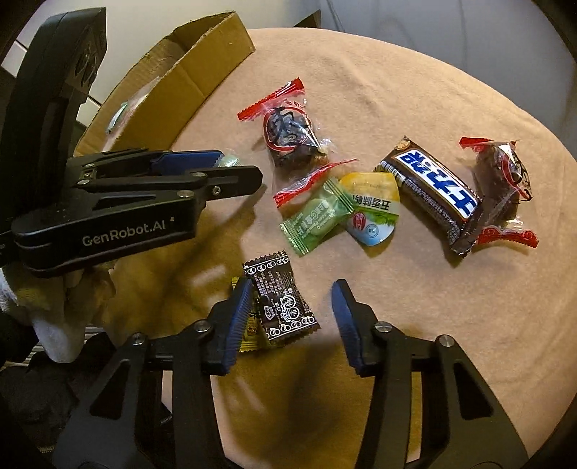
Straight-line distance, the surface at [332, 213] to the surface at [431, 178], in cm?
5.9 centimeters.
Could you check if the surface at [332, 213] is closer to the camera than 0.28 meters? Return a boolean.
True
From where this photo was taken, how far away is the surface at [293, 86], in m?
0.136 meters.
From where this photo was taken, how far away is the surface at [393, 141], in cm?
13.0 centimeters.
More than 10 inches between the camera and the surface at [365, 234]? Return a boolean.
False
